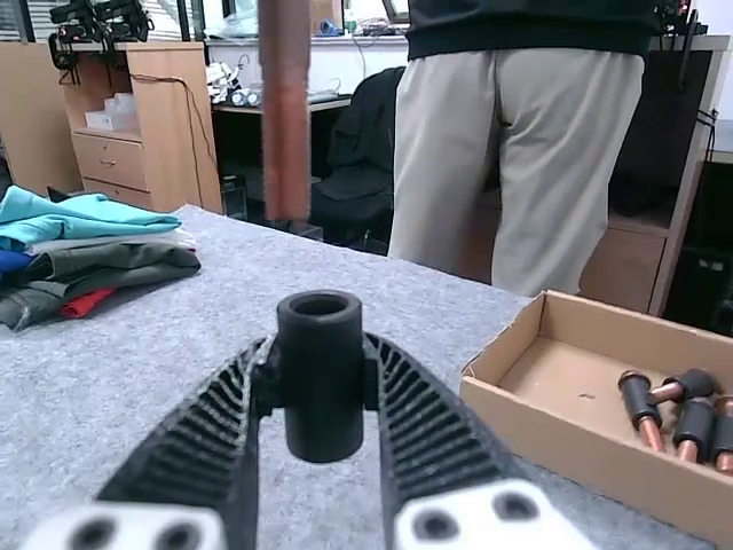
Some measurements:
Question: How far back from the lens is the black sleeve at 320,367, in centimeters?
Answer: Roughly 11.6 centimeters.

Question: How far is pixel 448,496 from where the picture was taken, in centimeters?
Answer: Somewhere near 8.2 centimeters.

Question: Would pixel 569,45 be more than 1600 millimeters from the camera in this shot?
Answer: nope

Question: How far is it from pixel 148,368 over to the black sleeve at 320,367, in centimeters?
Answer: It comes to 32.9 centimeters.

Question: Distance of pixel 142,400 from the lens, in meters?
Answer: Maybe 0.366 meters.

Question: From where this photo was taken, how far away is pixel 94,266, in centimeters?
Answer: 48.6 centimeters or so.

